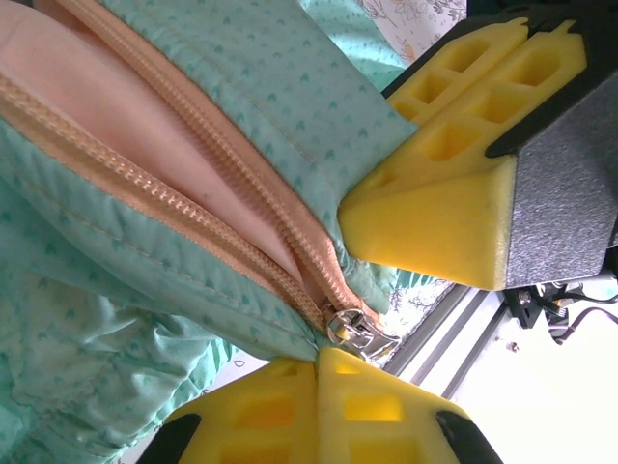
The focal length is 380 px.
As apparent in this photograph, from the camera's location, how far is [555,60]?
0.076 m

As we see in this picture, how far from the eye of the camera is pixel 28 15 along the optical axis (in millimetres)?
75

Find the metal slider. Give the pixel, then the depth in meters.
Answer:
[352,331], 0.087 meters

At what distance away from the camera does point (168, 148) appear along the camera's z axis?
77 millimetres

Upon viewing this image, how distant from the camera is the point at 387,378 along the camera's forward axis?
7.5cm

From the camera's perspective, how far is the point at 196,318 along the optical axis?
0.080 meters

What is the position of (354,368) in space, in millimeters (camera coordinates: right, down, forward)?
(9, 29, 80)

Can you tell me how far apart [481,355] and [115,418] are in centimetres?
28.9

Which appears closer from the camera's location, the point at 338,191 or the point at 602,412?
the point at 338,191

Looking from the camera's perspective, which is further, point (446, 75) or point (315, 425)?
point (446, 75)

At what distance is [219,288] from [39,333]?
0.209 feet

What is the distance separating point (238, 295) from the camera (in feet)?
0.258

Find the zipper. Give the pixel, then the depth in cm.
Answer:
[193,208], 7.6 cm

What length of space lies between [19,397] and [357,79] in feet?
0.410

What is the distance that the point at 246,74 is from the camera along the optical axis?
84 millimetres

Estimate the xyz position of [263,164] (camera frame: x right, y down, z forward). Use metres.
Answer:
(-0.010, -0.014, 0.079)

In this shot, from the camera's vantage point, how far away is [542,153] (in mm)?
69

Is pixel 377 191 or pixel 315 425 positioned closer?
pixel 315 425

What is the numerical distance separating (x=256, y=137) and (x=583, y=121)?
6.3 centimetres
